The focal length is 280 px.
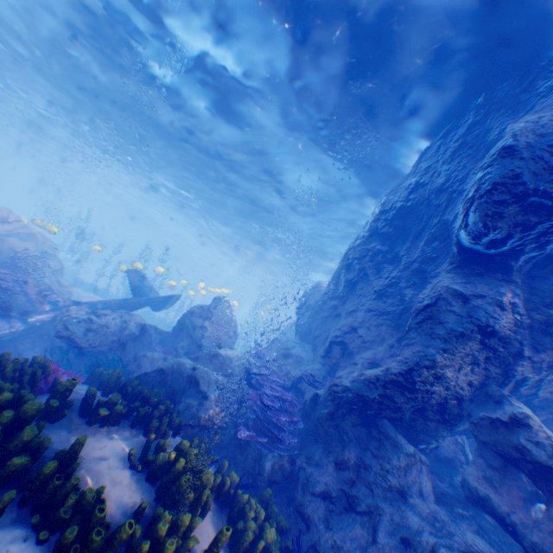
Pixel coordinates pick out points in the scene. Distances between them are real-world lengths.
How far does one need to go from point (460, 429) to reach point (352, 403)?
3.48m

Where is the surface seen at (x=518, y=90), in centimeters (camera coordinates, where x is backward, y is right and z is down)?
(-673, 590, -453)

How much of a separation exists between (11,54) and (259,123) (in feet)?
56.5

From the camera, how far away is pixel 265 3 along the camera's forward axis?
25.7 feet

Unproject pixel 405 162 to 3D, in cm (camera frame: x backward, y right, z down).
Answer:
(-1085, 507, -449)

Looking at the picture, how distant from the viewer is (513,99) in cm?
679

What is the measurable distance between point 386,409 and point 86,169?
138 feet

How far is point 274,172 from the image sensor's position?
1580cm

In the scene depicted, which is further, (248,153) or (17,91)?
(17,91)

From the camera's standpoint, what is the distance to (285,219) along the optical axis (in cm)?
2119

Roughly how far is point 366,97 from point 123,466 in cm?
1148

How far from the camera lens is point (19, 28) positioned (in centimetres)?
1409

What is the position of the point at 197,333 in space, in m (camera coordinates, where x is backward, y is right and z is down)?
(-12.30, -3.52, 2.52)

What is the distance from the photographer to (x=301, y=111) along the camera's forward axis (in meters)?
10.8

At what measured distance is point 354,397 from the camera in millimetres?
6508

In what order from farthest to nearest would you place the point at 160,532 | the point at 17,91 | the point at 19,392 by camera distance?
the point at 17,91 > the point at 19,392 > the point at 160,532

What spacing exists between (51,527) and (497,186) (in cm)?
836

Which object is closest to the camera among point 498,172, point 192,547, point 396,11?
point 192,547

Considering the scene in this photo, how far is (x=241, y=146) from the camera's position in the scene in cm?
1489

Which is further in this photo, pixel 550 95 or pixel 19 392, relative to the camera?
pixel 550 95

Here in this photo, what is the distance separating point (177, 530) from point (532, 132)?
8727 mm

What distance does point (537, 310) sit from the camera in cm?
588

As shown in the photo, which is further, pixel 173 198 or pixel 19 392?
pixel 173 198
